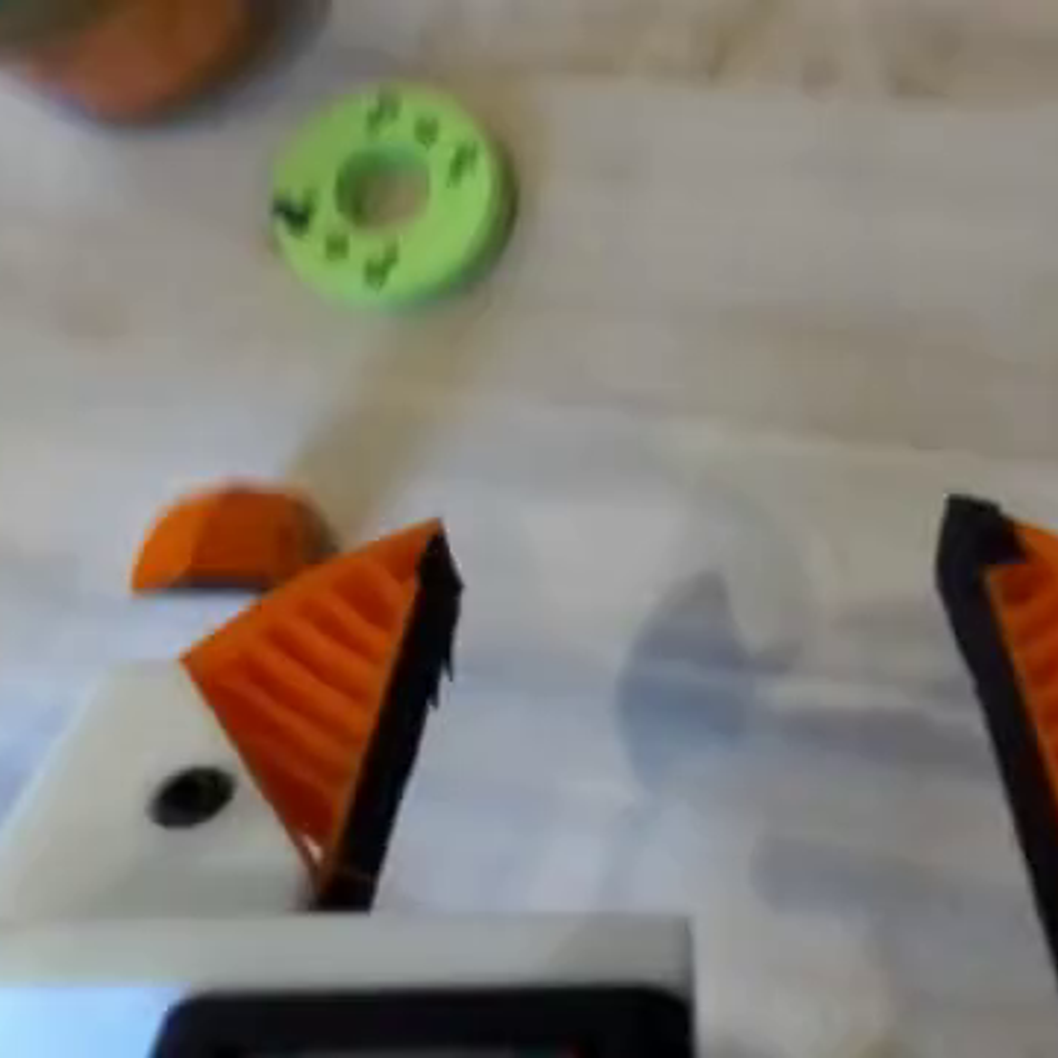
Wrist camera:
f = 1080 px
Question: Determine the physical width of the green disc at x=389, y=171. A rough figure will do.
Answer: approximately 4 in

